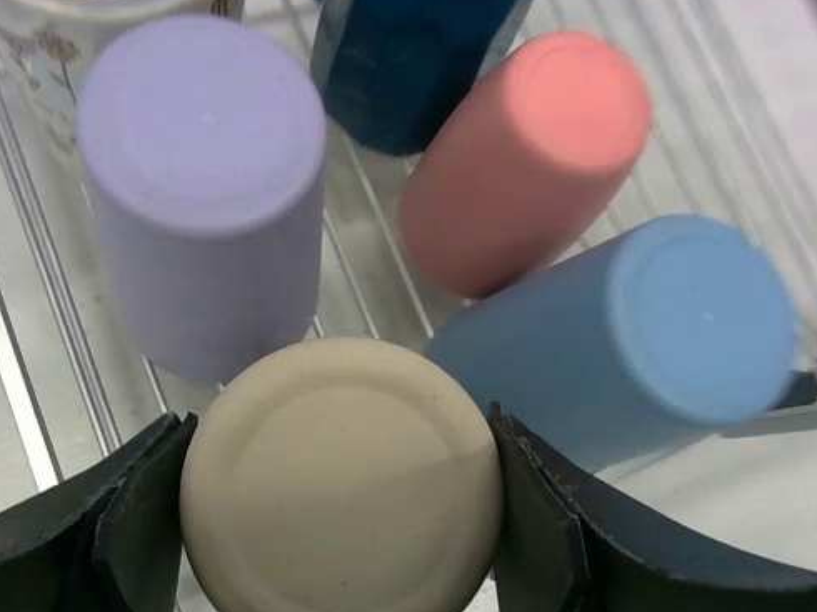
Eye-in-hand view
Input: If the light blue cup were pushed sideways until it fit snugly against the cream mug, which way would it travel in the photo, left or right?
Output: left
Input: If the cream mug were slid straight toward the light blue cup, would it move left or right across the image?
Output: right
Input: If a level laser beam moves upward across the image from its bottom, which of the cream mug or the pink tumbler does it cross first?
Output: the pink tumbler
